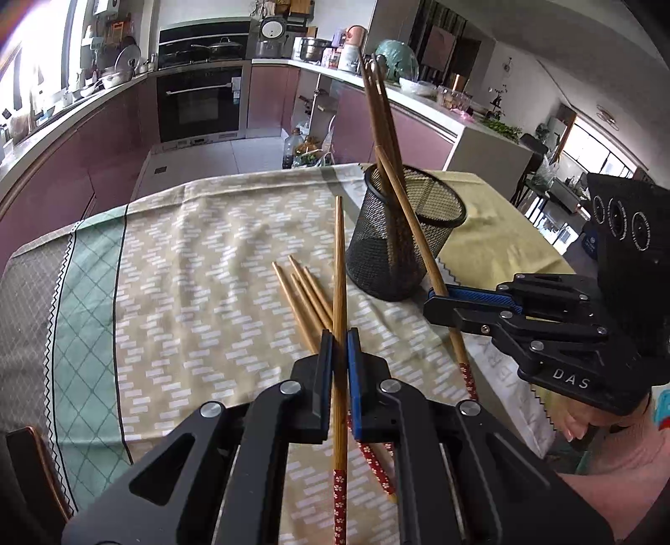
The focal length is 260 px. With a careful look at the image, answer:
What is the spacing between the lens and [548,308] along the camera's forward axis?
12.6 cm

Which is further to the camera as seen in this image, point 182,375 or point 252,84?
point 252,84

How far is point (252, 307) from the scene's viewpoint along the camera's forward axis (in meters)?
0.204

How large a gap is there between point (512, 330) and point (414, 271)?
11.5cm

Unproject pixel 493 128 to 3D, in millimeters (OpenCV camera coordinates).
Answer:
(676, -620, 847)

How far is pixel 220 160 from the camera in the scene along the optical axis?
1762mm

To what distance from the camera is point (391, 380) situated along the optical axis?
0.081 metres

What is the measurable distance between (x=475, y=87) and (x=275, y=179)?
4652 millimetres

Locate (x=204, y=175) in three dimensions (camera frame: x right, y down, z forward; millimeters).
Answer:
(-968, -695, 1600)

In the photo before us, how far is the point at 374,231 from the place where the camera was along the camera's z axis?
0.201 m

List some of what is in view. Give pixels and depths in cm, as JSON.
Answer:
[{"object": "patterned cloth", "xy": [189, 252], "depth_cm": 22.5}]

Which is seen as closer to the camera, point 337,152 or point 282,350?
point 282,350

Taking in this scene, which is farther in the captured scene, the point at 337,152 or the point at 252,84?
the point at 252,84

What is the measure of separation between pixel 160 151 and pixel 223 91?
2.537 ft

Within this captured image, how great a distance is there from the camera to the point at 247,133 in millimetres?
2069

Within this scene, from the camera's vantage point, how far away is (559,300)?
0.120 m

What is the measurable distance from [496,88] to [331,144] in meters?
4.095

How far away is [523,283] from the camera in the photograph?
0.145 metres
